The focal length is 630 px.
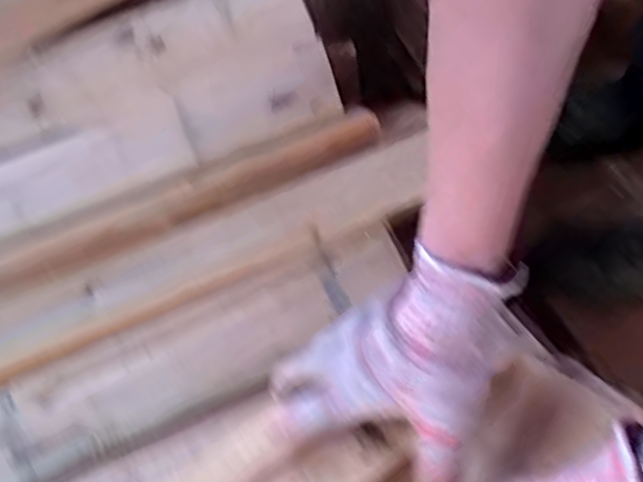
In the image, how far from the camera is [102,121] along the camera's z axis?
1.980 feet

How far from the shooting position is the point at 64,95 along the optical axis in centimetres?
59.3

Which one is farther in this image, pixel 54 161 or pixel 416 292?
pixel 54 161

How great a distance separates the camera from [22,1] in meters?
0.57

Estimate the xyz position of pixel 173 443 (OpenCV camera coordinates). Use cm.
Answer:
(-11.7, 16.0, 48.8)

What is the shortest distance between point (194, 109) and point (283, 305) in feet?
0.76

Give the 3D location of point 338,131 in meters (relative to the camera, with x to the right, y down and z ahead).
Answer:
(0.016, -0.111, 0.648)

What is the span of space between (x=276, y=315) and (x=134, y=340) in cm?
12.2

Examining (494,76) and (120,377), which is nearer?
(494,76)

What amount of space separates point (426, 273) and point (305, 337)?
16.0 centimetres

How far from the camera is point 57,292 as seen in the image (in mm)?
592

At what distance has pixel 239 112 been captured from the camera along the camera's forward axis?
0.64 m

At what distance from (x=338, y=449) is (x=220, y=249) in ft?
0.78

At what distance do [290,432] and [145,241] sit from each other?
29.0cm

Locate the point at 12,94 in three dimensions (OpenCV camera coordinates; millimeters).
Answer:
(-303, -144, 600)

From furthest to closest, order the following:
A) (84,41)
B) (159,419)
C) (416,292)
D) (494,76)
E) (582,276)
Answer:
(582,276) > (84,41) > (159,419) > (416,292) > (494,76)

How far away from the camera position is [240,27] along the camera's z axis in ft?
1.98

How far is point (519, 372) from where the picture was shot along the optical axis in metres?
0.42

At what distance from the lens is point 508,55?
1.049 feet

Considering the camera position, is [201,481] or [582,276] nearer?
[201,481]

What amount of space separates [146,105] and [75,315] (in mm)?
212

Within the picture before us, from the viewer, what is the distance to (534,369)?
0.43 metres

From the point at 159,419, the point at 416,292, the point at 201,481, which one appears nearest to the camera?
the point at 416,292
